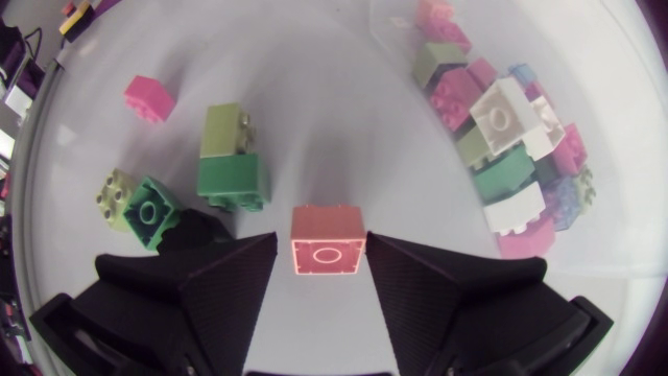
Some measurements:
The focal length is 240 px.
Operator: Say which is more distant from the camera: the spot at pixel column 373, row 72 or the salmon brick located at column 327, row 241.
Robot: Probably the spot at pixel column 373, row 72.
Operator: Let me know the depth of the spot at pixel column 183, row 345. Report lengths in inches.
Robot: Looks like 1.5in.
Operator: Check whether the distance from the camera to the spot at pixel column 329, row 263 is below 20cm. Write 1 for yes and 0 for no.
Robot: 1
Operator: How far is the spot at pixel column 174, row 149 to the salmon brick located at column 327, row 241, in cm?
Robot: About 12.2cm apart.
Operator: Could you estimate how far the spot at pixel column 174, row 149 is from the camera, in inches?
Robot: About 5.6in.
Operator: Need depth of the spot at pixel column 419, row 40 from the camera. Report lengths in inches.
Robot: Looks like 5.2in.
